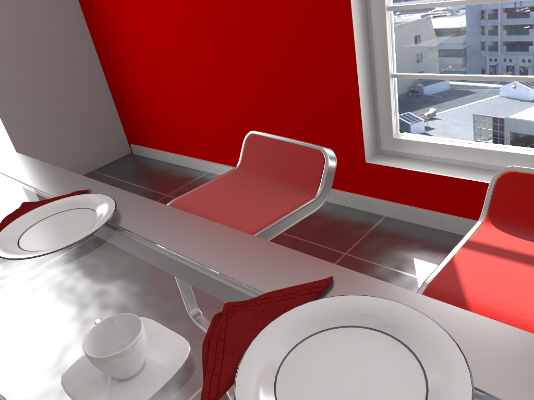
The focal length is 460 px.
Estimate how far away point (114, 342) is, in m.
0.470
